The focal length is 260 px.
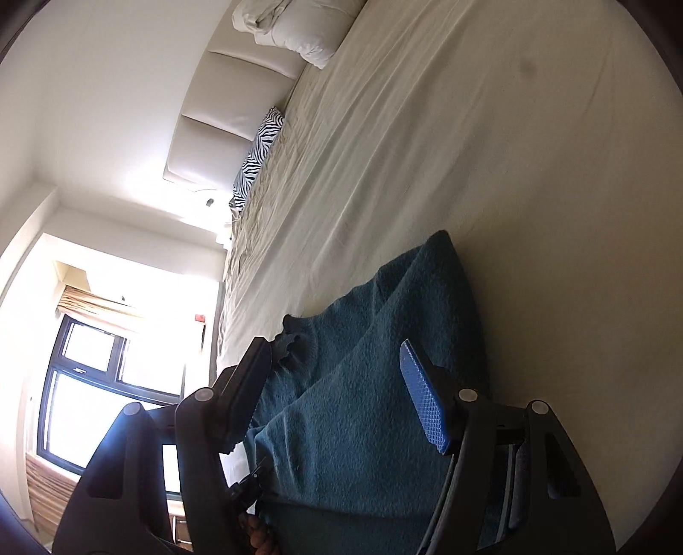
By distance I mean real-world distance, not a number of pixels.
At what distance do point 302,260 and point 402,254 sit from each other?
0.747 ft

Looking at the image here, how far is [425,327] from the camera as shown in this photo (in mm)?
151

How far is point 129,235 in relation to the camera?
6.389 ft

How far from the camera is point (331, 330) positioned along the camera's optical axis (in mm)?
260

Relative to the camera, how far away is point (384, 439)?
15.0cm

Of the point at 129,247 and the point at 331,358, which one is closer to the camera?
the point at 331,358

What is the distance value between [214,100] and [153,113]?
572mm

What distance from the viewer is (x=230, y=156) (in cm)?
157.9

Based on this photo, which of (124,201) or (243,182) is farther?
(124,201)

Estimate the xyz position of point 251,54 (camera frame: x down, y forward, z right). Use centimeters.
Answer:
(-130.0, 109.9, -50.1)

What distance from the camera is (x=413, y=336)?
15.6cm

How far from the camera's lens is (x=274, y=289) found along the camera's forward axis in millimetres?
489

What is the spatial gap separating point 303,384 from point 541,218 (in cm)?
28.1

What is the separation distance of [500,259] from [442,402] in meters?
0.102

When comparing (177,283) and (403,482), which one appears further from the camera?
(177,283)

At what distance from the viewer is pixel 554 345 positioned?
0.091 m

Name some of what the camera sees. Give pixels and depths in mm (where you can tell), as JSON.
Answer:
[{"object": "bright window", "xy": [106, 384]}, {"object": "sweater", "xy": [350, 410], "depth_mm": 192}]

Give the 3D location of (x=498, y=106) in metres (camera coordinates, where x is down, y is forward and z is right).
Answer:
(-0.126, 0.140, 0.122)
